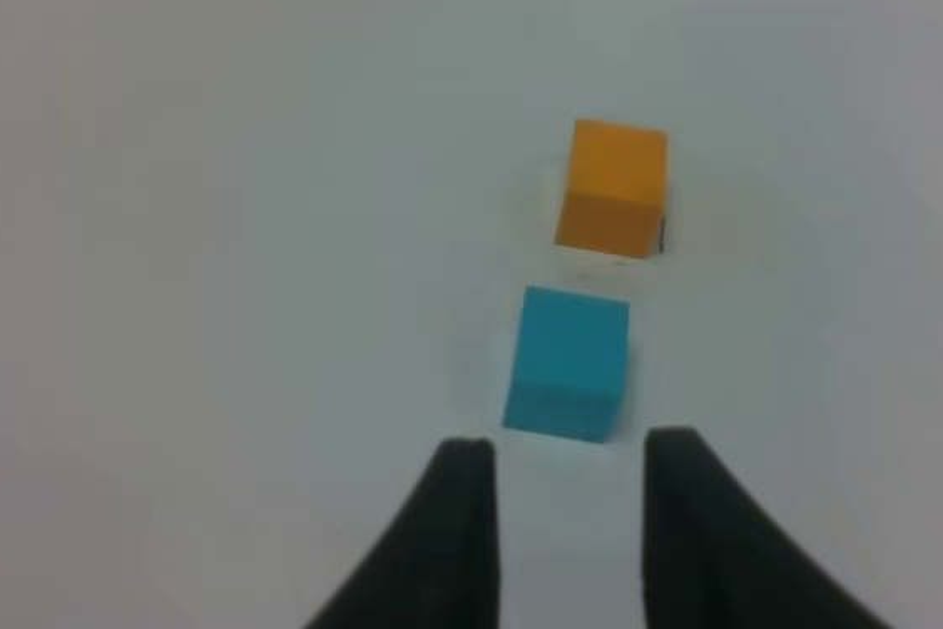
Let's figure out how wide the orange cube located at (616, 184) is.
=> Approx. 41 mm
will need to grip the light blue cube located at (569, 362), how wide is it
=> Approx. 40 mm
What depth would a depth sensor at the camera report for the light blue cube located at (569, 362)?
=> Approx. 362 mm
